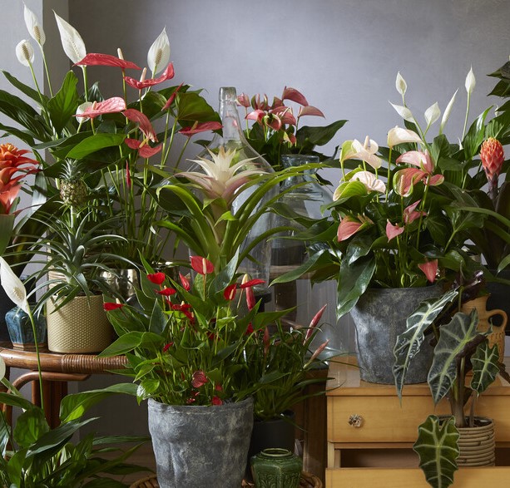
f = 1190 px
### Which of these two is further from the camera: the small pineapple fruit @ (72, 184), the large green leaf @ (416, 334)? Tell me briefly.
The more distant is the small pineapple fruit.

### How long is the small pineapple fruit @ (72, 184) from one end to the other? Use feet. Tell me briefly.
0.3ft, roughly.

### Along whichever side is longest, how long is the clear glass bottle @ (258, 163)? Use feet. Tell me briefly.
Estimated 1.6ft.

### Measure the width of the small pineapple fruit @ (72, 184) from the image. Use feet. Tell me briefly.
0.2ft

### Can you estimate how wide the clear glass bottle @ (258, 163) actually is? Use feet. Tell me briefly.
Roughly 0.6ft.

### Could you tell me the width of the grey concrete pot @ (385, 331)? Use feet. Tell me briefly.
0.6ft wide.

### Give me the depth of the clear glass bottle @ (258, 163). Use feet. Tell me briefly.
It's 8.9ft away.

